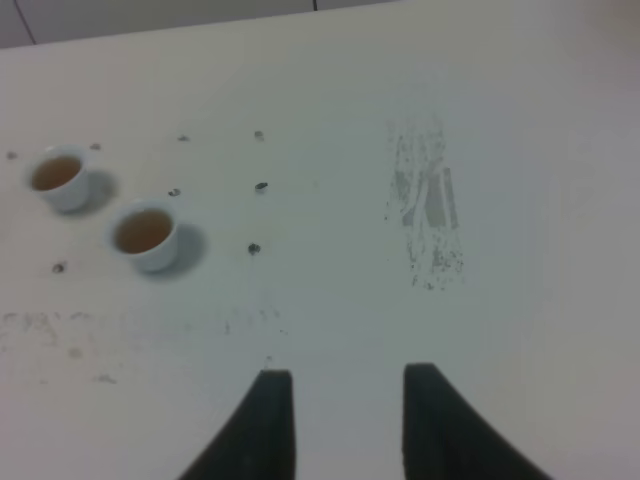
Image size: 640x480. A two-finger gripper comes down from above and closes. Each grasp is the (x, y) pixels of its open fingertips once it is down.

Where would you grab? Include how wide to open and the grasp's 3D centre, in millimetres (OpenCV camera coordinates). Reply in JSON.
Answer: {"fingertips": [[27, 205], [105, 170]], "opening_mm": 70, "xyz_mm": [-216, -48, 522]}

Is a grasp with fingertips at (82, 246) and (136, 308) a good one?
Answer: No

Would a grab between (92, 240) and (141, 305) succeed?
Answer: No

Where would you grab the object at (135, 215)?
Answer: [[98, 244], [206, 253]]

